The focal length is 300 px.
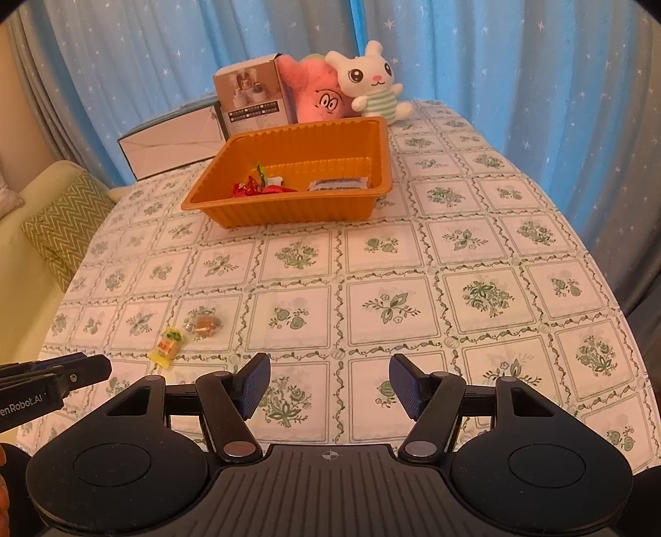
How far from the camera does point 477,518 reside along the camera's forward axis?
0.04m

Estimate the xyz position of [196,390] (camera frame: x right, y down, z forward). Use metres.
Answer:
(-0.040, 0.031, 0.082)

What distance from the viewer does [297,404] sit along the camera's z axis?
25.0 cm

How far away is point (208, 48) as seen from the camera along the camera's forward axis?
2.300 ft

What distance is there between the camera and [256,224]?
420mm

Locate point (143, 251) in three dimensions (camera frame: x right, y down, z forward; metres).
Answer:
(-0.304, -0.056, 0.439)

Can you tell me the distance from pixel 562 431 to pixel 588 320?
0.28m

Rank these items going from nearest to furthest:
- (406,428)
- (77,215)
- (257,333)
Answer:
(406,428)
(257,333)
(77,215)

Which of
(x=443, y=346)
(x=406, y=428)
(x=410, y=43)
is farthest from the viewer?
(x=410, y=43)

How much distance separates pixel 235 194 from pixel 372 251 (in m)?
0.23

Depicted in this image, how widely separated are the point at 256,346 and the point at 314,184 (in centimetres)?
25.2

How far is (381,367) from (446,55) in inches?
31.82

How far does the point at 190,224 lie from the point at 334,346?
1.083 feet

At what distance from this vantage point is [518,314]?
0.863 ft

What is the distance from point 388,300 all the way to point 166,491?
27.8cm

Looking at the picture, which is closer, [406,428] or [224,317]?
[406,428]

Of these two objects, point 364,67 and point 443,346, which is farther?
point 364,67

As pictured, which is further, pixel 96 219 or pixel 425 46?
pixel 96 219

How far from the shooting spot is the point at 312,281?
1.106 ft

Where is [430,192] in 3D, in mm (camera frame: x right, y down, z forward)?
(143, -132, 409)

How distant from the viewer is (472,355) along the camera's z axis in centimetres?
24.9

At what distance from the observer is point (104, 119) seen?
940 millimetres

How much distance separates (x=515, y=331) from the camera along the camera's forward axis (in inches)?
9.96
